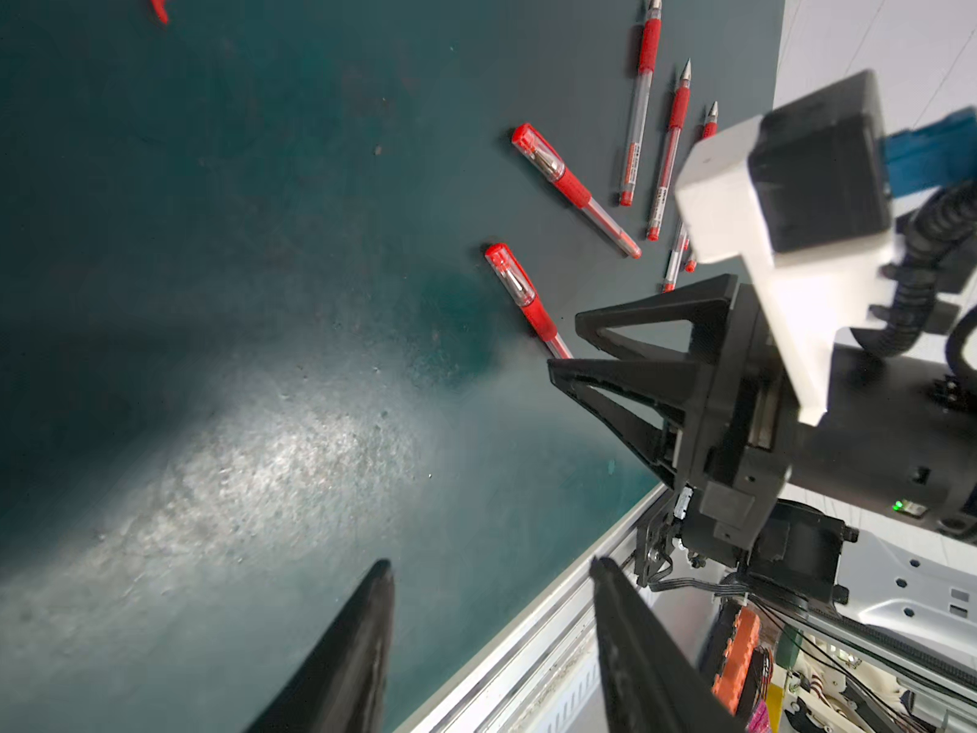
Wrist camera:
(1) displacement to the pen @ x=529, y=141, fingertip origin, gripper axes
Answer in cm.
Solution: 1.7 centimetres to the right / 8.4 centimetres up / 15.7 centimetres forward
